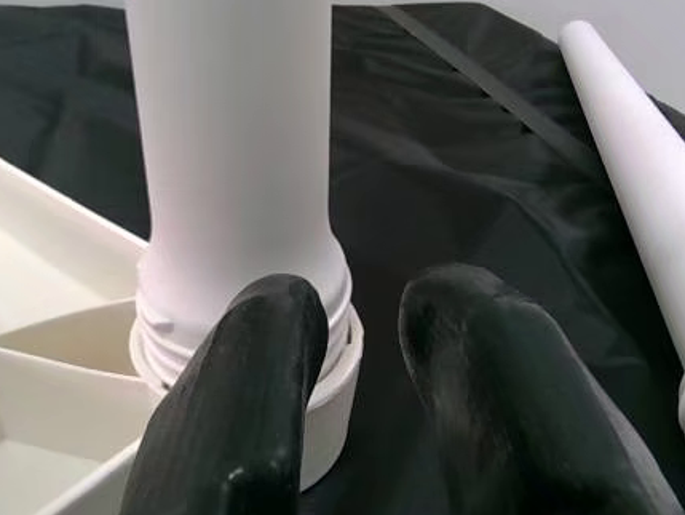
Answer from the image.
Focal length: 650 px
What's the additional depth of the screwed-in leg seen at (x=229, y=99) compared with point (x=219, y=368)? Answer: 4.6cm
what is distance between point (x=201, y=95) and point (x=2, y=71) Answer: 35.4cm
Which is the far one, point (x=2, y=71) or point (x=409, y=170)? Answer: point (x=2, y=71)
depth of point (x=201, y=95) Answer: 11.3cm
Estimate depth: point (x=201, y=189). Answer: 12.4cm
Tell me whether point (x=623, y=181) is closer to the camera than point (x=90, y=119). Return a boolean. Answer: true
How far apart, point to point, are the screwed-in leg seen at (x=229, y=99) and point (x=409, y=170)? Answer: 20.9cm
